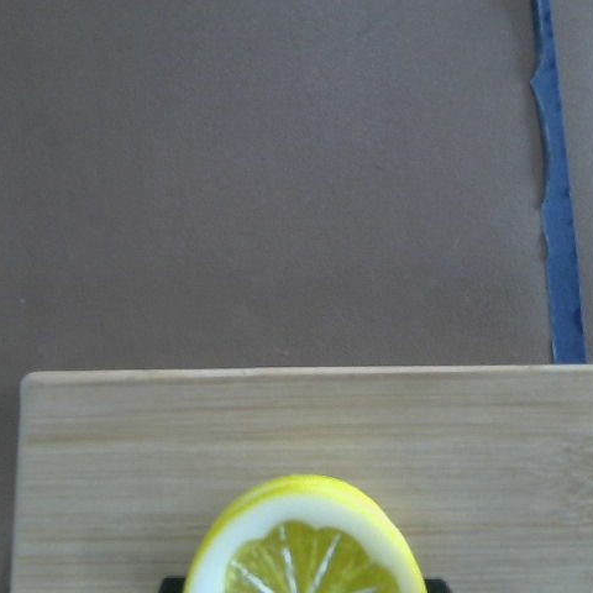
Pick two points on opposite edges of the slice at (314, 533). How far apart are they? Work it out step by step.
Actual span ≈ 4.3 cm
Edges: (206, 533), (402, 533)
Span in the image = 402 − 206 = 196 px
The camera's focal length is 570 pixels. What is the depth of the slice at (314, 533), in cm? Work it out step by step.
Depth = focal length × actual span ÷ span in the image = 570 × 4.3 ÷ 196 = 12.5 cm
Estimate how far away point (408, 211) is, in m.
0.186
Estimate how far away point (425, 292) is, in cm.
18.2
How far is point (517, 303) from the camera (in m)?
0.181
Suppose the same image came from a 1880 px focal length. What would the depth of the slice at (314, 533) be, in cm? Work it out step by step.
Depth = focal length × actual span ÷ span in the image = 1880 × 4.3 ÷ 196 = 41.2 cm
